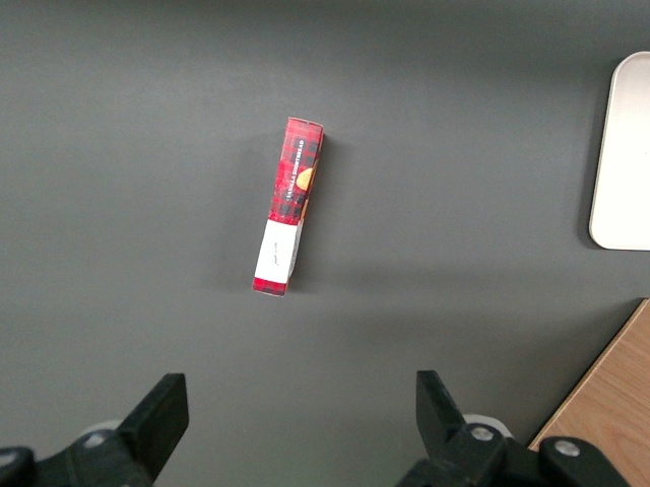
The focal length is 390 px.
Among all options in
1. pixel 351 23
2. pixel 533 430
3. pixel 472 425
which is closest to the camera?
pixel 472 425

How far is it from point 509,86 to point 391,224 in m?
0.236

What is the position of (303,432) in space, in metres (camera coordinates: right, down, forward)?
(-0.039, 0.288, 0.614)

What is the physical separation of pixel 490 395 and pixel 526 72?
46.8 centimetres

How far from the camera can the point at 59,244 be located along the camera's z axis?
0.544 m

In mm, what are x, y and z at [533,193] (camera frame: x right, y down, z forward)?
(285, -77, 542)

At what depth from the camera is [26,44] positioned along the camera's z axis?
494 mm

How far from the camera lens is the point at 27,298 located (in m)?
0.558

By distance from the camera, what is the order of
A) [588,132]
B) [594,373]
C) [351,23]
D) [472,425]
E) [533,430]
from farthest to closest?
[533,430]
[594,373]
[588,132]
[351,23]
[472,425]

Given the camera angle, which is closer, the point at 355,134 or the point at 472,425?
the point at 472,425

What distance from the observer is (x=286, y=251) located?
18.41 inches

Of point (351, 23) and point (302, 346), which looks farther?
point (302, 346)

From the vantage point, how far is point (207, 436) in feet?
2.007

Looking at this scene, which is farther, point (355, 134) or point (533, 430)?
point (533, 430)

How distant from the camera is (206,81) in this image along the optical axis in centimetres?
50.4

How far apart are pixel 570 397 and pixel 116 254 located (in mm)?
696

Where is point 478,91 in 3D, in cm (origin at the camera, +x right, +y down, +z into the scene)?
(19.8, -20.6, 51.4)

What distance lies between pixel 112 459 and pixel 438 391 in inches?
3.56

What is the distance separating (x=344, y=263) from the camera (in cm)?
55.7

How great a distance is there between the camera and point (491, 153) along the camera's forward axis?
530 mm

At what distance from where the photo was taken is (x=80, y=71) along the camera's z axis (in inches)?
19.72

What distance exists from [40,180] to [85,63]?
166mm

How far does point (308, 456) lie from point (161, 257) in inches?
15.09
